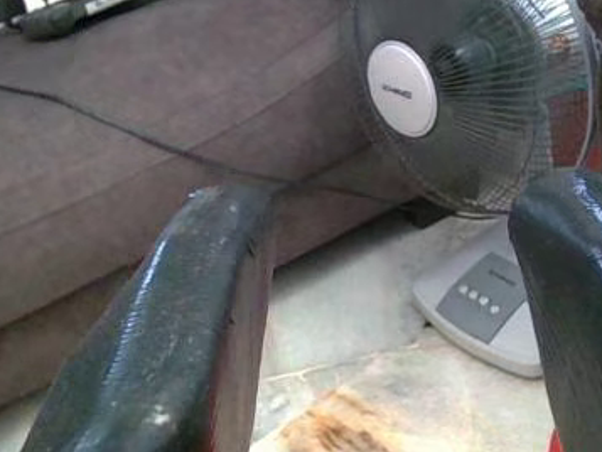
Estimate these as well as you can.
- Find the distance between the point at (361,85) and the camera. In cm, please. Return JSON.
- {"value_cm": 75}
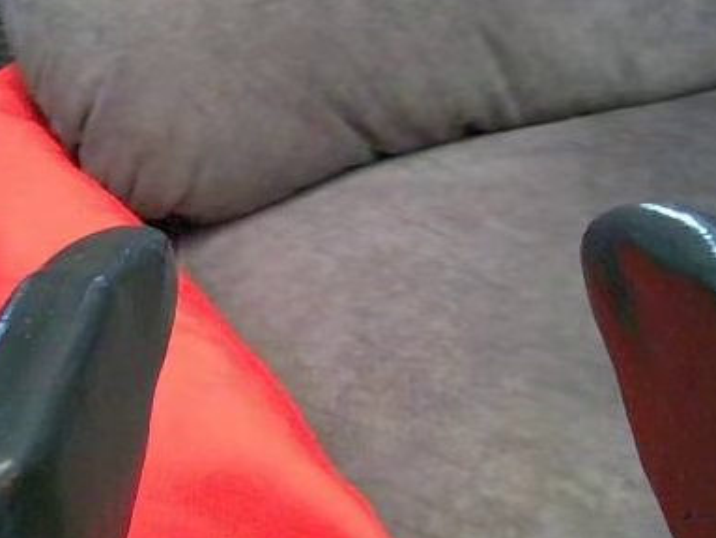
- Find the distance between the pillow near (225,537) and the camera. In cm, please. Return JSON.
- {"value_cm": 24}
